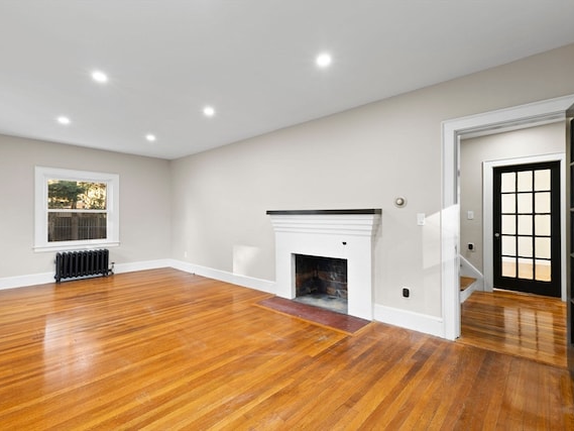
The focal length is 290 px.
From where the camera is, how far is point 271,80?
3.00m

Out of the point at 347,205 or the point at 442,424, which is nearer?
the point at 442,424

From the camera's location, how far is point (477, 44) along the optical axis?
2380mm

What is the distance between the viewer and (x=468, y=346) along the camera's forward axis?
9.22 feet

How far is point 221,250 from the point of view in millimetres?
5705

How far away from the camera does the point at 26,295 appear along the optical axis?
181 inches

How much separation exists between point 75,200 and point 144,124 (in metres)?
2.79

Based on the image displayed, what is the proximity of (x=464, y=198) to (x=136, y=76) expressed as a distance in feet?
16.9

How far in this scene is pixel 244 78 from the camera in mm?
2949

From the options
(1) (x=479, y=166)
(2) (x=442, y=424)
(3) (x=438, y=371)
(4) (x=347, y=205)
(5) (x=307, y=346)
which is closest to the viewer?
(2) (x=442, y=424)

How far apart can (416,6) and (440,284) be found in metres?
2.49

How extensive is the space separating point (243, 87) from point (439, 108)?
6.85 feet

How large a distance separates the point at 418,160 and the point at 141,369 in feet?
11.0

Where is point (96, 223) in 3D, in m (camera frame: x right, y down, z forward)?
(-4.01, 0.17, 6.14)

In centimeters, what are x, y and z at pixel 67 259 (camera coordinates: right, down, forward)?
(-412, 83, 548)

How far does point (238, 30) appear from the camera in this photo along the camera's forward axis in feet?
7.18

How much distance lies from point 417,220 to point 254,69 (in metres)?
2.30

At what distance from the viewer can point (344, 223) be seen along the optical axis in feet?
12.2

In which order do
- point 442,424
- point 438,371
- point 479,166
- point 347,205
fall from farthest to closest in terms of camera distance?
point 479,166, point 347,205, point 438,371, point 442,424

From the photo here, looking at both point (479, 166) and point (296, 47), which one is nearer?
point (296, 47)

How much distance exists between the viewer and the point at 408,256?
3293 millimetres

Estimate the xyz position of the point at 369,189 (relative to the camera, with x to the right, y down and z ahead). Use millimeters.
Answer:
(1022, -323, 3613)

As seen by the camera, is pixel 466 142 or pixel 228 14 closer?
pixel 228 14
